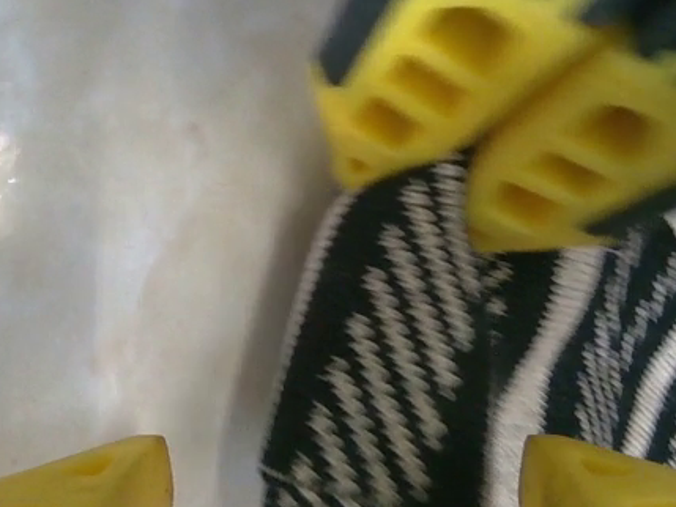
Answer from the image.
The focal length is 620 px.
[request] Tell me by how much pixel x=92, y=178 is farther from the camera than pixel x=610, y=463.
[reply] 2.1 centimetres.
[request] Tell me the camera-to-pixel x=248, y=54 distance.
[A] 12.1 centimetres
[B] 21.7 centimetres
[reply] A
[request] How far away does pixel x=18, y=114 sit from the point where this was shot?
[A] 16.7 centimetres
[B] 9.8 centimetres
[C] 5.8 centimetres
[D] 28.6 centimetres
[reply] B
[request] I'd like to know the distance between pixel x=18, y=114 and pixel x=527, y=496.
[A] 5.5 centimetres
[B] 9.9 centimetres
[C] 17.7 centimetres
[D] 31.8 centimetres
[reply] B
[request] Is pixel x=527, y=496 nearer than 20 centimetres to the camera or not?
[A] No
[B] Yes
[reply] B
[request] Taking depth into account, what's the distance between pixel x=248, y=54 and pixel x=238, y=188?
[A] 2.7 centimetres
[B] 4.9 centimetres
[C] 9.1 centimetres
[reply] A
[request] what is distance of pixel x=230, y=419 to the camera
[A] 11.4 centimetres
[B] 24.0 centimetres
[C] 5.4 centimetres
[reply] A
